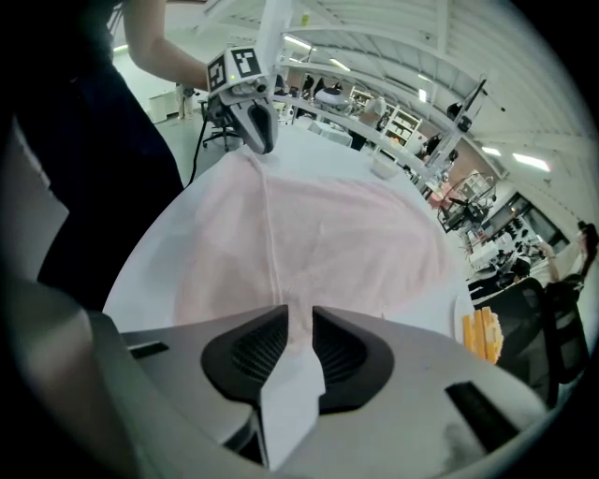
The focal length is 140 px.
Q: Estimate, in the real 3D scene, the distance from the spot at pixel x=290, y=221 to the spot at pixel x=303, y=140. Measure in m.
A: 0.390 m
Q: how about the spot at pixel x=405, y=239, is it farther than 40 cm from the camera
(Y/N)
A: N
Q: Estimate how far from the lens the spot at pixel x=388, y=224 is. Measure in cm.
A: 26.3 cm
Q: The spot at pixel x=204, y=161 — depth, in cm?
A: 144.9 cm
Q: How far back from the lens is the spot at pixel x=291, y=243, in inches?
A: 7.0 in
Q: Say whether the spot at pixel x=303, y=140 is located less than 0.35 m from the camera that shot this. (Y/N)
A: N
